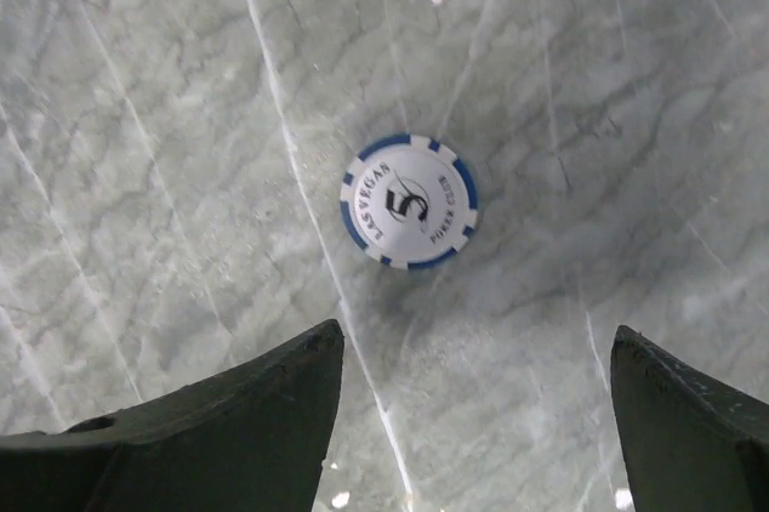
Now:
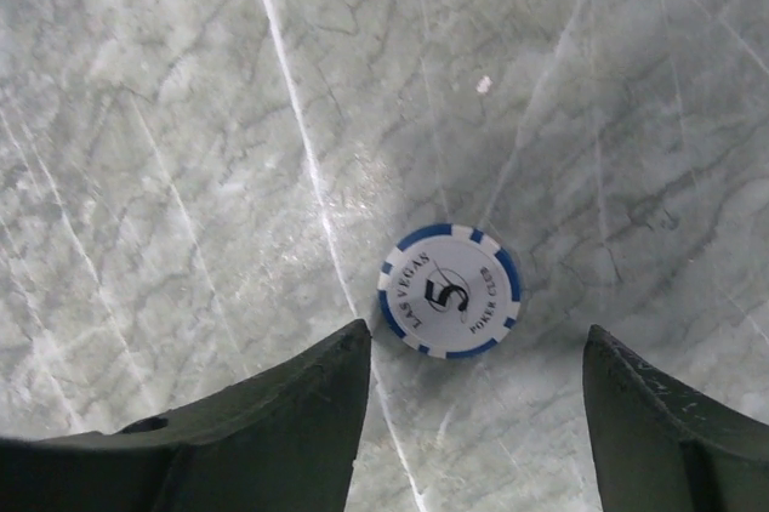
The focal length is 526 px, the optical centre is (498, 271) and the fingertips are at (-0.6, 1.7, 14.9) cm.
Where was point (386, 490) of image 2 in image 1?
[351, 409]
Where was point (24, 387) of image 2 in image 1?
out of view
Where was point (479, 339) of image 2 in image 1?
[439, 248]
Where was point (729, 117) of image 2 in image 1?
[665, 29]
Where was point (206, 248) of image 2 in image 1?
[164, 163]
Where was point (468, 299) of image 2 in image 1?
[428, 208]
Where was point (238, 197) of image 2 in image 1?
[196, 109]
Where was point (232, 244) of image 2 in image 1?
[191, 159]
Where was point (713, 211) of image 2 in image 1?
[653, 120]
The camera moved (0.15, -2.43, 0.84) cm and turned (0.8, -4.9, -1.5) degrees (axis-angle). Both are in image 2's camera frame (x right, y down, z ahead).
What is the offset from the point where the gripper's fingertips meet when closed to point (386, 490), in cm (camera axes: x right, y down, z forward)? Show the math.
In image 1: (351, 409)
Lens distortion: small
With the camera's turn undone = (351, 409) rotated by (-0.8, 4.9, 1.5) degrees = (394, 411)
Shift in y = 411 - 490 = -79 px
Pixels from centre = 411 - 271 = 140 px
Depth = (focal length × move down - pixels from centre × move ahead) / shift = (526 × (-2.43) - 140 × 0.84) / (-79) = (-1278.18 - 117.6) / (-79) = -1395.78 / (-79) = 17.7 cm
Right of the camera = (x - centre x) × depth / focal length = (386 - 498) × 17.7 / 526 = -3.8 cm
Down from the camera = (y - centre y) × depth / focal length = (490 - 271) × 17.7 / 526 = 7.4 cm
Offset = (right, down, depth) - fingertips = (-3.8, 7.4, 17.7) - (-0.6, 1.7, 14.9) = (-3.2, 5.7, 2.8) cm
Would the fingertips close on that exact spot? no
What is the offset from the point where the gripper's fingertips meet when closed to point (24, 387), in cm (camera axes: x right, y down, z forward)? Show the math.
In image 1: out of view, so can't triangulate
Depth ≈ 16.7 cm
Right of the camera ≈ -15.3 cm
Down from the camera ≈ 3.7 cm
Offset = (right, down, depth) - fingertips = (-15.3, 3.7, 16.7) - (-0.6, 1.7, 14.9) = (-14.7, 2.0, 1.8) cm
Would the fingertips close on that exact spot? no
